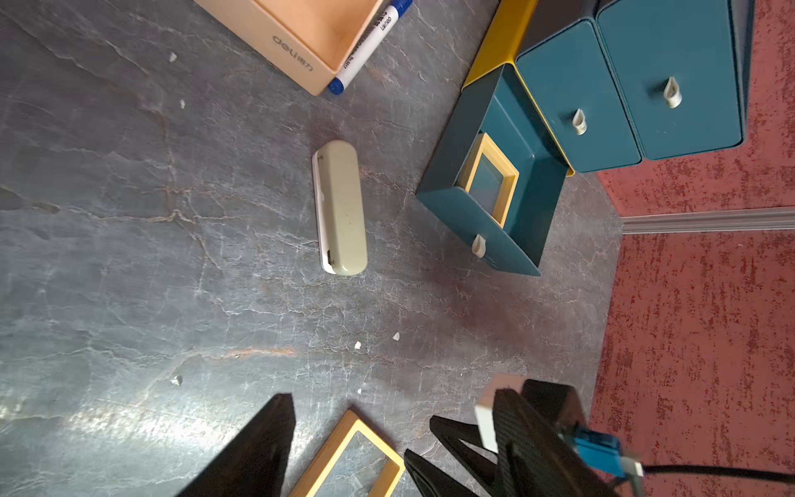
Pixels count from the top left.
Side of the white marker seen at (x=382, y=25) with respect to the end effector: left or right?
left

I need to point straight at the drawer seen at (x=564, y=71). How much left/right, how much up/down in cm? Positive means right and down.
(17.5, -10.9)

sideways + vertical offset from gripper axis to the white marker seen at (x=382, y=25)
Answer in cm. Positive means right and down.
(-1.2, -14.7)

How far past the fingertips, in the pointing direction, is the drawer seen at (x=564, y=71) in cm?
26.9

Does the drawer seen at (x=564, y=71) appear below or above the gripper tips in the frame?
above

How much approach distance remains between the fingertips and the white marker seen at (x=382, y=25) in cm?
27.8

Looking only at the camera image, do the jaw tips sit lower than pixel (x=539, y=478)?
no

